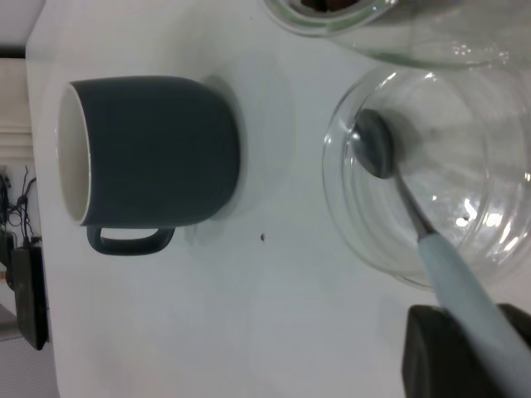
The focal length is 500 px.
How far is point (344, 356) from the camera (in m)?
0.238
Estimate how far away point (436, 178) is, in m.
0.185
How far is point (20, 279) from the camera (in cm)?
134.0
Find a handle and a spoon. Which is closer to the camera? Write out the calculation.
Handle: pixel (153, 244), depth ≈ 34.7 cm
Spoon: pixel (500, 348), depth ≈ 11.1 cm
Compare the depths: 11.1 < 34.7
Answer: spoon
